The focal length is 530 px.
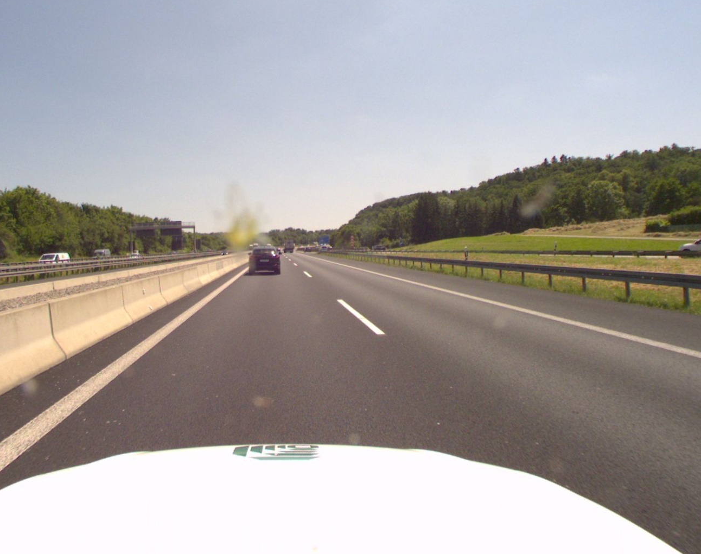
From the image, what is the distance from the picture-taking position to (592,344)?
338 inches

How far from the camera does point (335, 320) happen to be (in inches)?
427

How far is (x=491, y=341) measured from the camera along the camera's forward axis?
28.8 ft

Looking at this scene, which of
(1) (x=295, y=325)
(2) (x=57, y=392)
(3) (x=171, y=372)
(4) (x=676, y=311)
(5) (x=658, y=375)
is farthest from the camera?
(4) (x=676, y=311)

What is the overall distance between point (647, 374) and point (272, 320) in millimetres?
6378

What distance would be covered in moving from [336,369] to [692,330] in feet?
22.1

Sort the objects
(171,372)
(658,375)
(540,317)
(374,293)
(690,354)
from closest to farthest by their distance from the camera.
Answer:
(171,372) → (658,375) → (690,354) → (540,317) → (374,293)

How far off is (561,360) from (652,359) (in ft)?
3.58

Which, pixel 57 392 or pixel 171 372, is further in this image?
pixel 171 372

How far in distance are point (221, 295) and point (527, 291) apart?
963 cm

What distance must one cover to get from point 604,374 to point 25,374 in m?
6.68

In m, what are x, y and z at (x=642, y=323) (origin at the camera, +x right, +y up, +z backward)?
(5.18, -0.79, -10.68)

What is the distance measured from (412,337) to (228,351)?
3036 millimetres

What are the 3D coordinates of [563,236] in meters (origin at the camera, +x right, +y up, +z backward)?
(30.46, 6.19, -83.87)

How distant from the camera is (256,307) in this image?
1340 centimetres

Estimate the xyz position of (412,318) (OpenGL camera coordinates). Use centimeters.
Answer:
(115, -84, -1134)

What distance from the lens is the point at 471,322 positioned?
10.6 meters

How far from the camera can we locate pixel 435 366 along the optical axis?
22.4 ft

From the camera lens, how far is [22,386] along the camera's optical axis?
5.46m

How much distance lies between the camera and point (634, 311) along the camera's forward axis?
12572 mm

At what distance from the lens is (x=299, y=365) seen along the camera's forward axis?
22.0 ft

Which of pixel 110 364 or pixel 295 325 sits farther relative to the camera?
pixel 295 325

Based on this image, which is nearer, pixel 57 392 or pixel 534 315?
pixel 57 392
